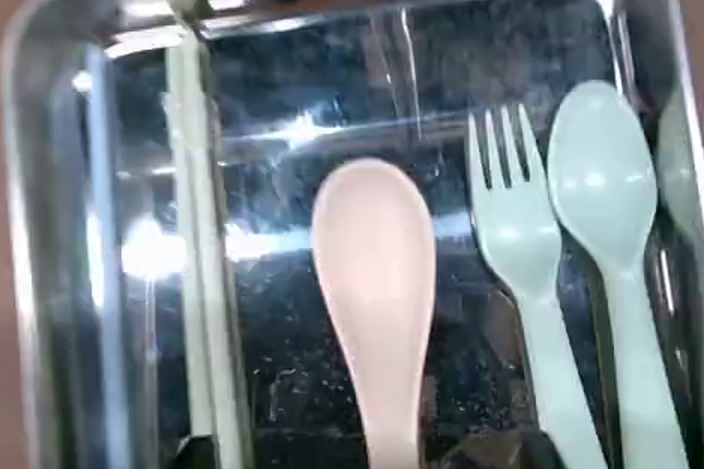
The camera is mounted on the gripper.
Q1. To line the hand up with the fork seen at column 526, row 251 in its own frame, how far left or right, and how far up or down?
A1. Right 1.8 inches; up 1.9 inches

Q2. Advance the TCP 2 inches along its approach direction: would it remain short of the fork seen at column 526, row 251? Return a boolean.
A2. False

